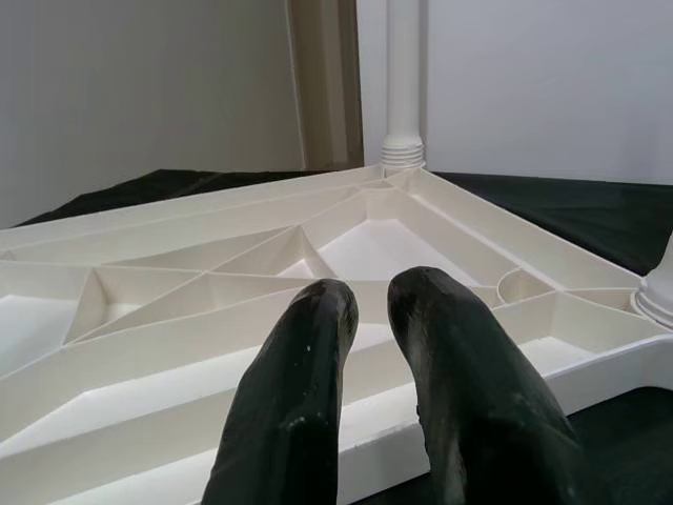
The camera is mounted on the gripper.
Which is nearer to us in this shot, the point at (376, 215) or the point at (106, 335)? the point at (106, 335)
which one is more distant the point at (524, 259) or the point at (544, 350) the point at (524, 259)
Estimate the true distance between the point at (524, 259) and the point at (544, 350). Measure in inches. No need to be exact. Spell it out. three inches
